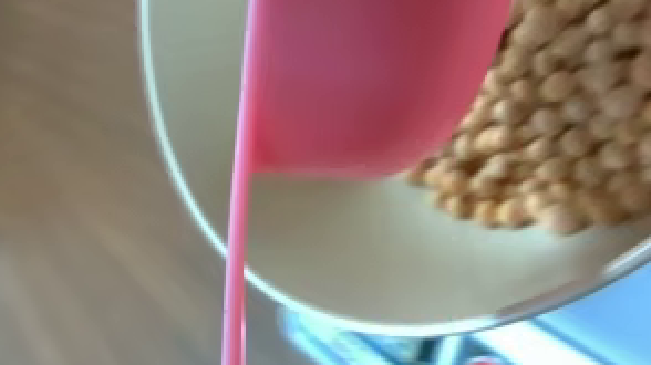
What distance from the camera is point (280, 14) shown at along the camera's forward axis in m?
0.102

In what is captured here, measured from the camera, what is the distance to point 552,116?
164mm

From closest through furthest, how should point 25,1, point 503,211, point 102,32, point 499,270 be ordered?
point 499,270 < point 503,211 < point 102,32 < point 25,1

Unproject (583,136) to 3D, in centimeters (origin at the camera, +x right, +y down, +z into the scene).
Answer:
(5.4, -1.0, 16.0)

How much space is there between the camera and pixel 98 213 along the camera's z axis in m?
0.439

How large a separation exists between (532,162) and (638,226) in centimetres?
2.8

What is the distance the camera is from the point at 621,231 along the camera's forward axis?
15.1 cm

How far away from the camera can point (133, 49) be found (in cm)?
41.4

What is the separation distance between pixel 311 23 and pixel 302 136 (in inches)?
0.68

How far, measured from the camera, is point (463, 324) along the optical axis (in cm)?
11.4

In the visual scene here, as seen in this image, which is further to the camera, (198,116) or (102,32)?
(102,32)

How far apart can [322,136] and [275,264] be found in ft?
0.183

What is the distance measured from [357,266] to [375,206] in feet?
0.101

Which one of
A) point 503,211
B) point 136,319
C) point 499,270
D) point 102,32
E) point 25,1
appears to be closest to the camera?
point 499,270

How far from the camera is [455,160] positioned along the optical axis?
0.597 feet

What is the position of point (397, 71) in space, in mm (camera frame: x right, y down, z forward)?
(10, -16, 108)

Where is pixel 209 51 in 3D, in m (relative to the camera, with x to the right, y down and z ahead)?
(-0.033, -0.036, 0.200)

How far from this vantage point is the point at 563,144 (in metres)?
0.163

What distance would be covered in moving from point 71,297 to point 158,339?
0.391 ft

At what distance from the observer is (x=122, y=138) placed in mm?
420

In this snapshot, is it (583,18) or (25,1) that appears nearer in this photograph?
(583,18)

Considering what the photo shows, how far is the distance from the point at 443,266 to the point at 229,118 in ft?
0.238

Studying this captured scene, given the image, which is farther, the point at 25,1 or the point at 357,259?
the point at 25,1
